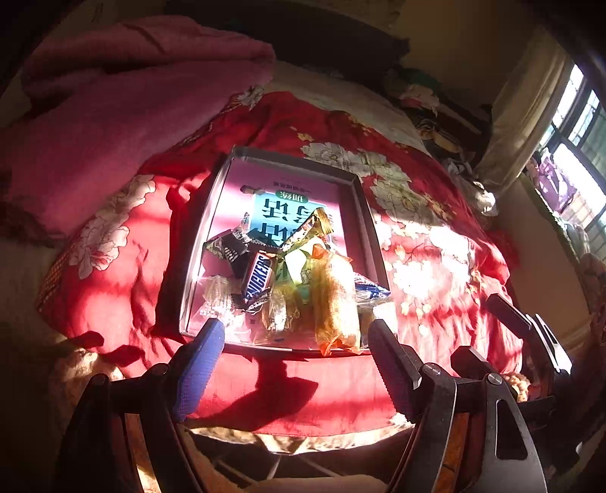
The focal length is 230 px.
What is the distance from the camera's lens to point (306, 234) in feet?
0.807

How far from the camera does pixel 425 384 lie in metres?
0.068

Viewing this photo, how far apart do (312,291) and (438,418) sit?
0.178 m

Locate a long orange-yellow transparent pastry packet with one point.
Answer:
(336, 303)

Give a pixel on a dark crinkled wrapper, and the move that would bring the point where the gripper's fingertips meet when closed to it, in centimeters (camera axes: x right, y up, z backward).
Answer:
[227, 250], offset (-7.5, 4.5, -10.9)

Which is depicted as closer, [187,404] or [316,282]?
[187,404]

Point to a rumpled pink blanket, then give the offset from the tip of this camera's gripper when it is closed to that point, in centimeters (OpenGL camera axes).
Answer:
(125,113), offset (-27.3, 26.6, -10.8)

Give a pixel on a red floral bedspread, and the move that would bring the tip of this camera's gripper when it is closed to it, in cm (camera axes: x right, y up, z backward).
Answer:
[435, 265], offset (23.8, 2.5, -22.6)

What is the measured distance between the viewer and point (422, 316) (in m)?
0.301

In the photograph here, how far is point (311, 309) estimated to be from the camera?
0.227 m

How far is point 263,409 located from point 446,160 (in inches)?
72.92

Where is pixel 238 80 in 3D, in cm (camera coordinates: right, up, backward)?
(-17.8, 53.5, -53.5)

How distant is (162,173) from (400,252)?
0.395m

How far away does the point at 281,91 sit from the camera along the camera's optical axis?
59.4 centimetres

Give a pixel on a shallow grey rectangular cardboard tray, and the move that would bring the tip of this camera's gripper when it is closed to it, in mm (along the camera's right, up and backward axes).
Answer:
(197,242), offset (-106, 53, -101)

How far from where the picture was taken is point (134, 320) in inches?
7.73

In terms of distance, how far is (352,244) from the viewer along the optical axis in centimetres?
33.5

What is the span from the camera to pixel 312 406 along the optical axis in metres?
0.204

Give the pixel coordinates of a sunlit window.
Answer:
(579, 151)

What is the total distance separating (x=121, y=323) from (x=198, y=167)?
9.42 inches

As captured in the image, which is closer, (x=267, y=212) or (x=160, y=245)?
(x=160, y=245)

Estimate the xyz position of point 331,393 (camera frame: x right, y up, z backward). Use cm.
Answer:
(3.4, -13.8, -21.3)

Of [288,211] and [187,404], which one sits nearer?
[187,404]
